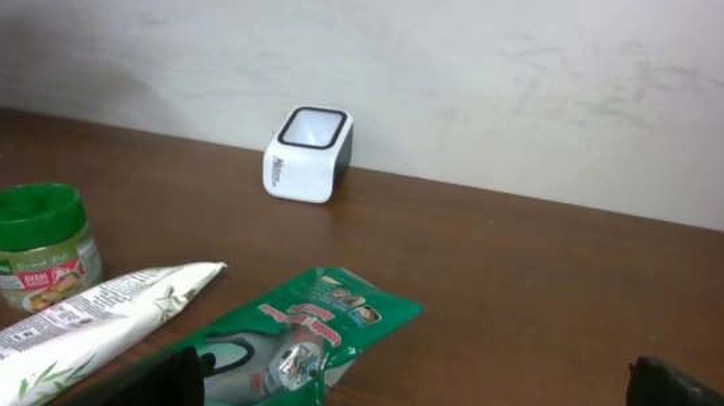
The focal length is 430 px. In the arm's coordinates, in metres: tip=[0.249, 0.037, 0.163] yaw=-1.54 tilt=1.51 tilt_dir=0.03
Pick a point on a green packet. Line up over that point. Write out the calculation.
Green packet: pixel (279, 349)
Spot straight below the gripper: below the image
Gap right in the image ≈ -0.073 m
Gap up in the image ≈ 0.147 m
Image right, in the arm's axes = (cos(yaw), sin(yaw)) = (cos(-1.54), sin(-1.54)) = (0.031, -1.000)
Image up, in the arm's axes = (-sin(yaw), cos(yaw)) = (1.000, 0.031)
Move = gap right * image right + gap up * image up = -0.073 * (0.031, -1.000) + 0.147 * (1.000, 0.031) = (0.145, 0.078) m
Goal = tip + move = (0.249, 0.037) + (0.145, 0.078) = (0.394, 0.115) m
Distance to move = sqrt(0.145^2 + 0.078^2) = 0.165 m
Lined up before moving (within 0.02 m)? 0.165 >= 0.02, so no
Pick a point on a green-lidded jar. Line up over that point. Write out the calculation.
Green-lidded jar: pixel (39, 248)
Spot straight below the gripper: below the image
Gap right in the image ≈ -0.259 m
Gap up in the image ≈ 0.196 m
Image right, in the arm's axes = (cos(yaw), sin(yaw)) = (cos(-1.54), sin(-1.54)) = (0.031, -1.000)
Image up, in the arm's axes = (-sin(yaw), cos(yaw)) = (1.000, 0.031)
Move = gap right * image right + gap up * image up = -0.259 * (0.031, -1.000) + 0.196 * (1.000, 0.031) = (0.188, 0.265) m
Goal = tip + move = (0.249, 0.037) + (0.188, 0.265) = (0.437, 0.302) m
Distance to move = sqrt(0.188^2 + 0.265^2) = 0.325 m
Lined up before moving (within 0.02 m)? 0.325 >= 0.02, so no
